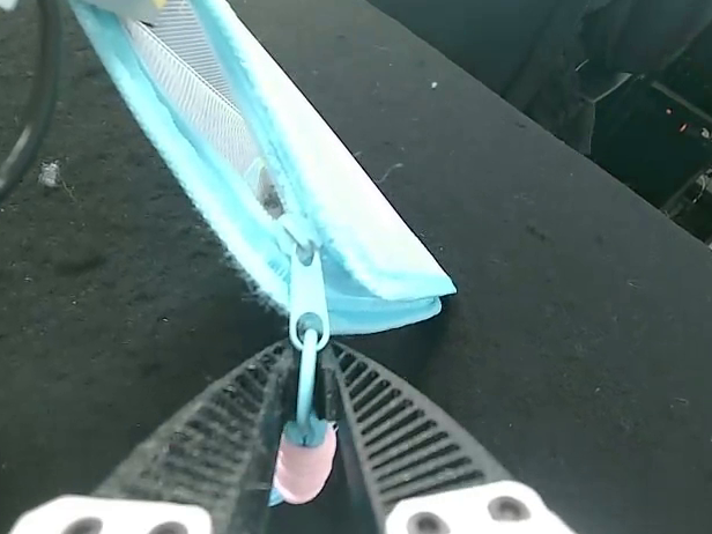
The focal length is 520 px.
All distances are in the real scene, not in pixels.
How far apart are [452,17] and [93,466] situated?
25.72 inches

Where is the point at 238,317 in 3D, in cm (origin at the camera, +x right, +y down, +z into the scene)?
(-5.8, 2.5, 25.6)

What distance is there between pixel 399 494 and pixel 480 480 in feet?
0.044

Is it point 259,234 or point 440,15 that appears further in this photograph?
point 440,15

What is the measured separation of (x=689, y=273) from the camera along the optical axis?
0.392 m

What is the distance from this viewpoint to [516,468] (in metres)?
0.258

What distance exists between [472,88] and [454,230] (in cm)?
18.4

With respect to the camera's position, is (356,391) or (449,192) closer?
(356,391)

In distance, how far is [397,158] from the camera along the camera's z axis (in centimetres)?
37.3

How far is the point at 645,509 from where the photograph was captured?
0.266 m

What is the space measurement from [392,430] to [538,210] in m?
0.322

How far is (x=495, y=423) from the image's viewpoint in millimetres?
268

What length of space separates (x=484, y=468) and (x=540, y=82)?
70.8cm

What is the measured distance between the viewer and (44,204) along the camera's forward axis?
0.862ft

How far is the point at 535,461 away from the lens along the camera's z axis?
0.863 feet

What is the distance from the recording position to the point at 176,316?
9.73 inches

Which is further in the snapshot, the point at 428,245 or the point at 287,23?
the point at 287,23

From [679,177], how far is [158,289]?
1430 mm

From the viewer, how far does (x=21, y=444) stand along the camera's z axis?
0.649 feet

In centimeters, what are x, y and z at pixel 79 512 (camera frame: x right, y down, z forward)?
(-3.9, 3.5, 7.4)

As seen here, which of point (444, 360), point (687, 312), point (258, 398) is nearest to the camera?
point (258, 398)

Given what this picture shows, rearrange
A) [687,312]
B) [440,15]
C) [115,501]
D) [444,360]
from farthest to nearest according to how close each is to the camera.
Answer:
1. [440,15]
2. [687,312]
3. [444,360]
4. [115,501]

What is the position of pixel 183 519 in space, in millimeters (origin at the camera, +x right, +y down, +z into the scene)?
(-24, 35, 73)
